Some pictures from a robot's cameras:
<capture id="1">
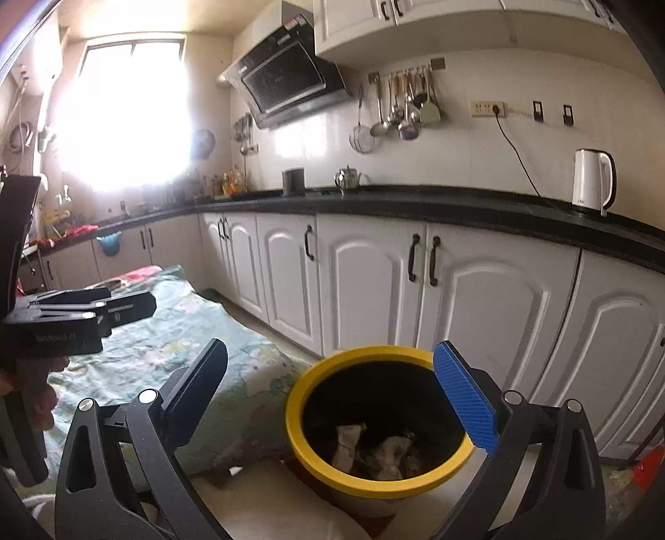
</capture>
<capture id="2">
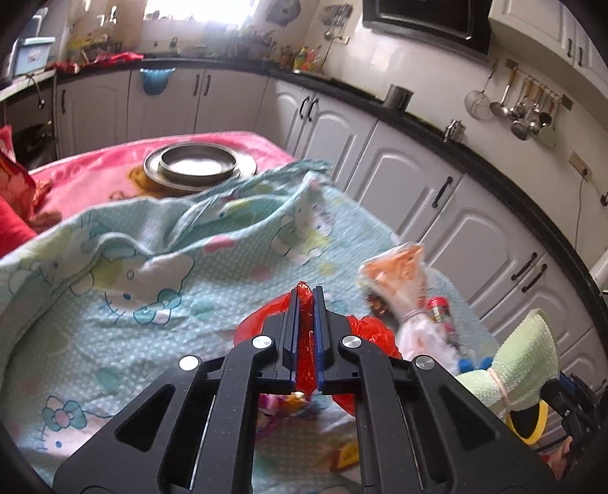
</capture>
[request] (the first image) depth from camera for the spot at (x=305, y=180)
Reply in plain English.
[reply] Roughly 162.3 cm.
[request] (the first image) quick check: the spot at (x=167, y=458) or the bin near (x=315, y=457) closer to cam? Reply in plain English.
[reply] The closer one is the spot at (x=167, y=458).
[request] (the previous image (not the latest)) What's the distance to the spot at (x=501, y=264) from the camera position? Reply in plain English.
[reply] About 48.1 cm from the camera.
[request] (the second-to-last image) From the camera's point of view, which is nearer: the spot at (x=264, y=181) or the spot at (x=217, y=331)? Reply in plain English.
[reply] Going with the spot at (x=217, y=331).
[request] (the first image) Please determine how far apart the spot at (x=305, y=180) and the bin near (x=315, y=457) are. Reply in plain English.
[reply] roughly 162.4 cm
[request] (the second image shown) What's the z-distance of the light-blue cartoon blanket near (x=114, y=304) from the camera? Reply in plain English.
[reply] Roughly 14.6 cm from the viewpoint.
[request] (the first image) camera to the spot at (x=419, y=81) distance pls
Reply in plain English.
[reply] 90.4 cm.
